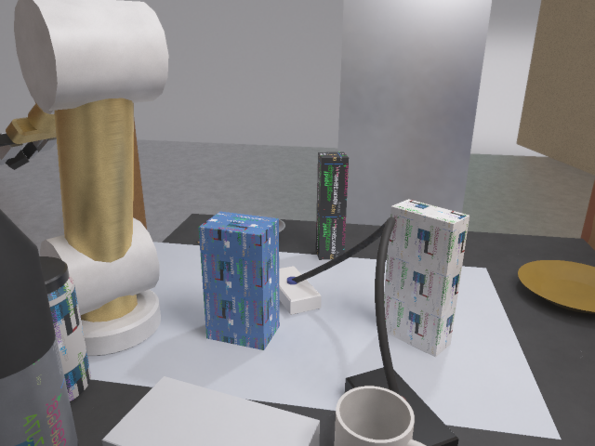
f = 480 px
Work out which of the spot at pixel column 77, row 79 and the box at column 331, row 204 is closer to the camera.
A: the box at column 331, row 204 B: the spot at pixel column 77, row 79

B

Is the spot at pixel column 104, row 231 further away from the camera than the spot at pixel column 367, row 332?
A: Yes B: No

B

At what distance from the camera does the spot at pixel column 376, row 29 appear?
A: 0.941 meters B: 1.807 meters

B

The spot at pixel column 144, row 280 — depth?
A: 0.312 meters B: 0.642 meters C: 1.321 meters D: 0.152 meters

B

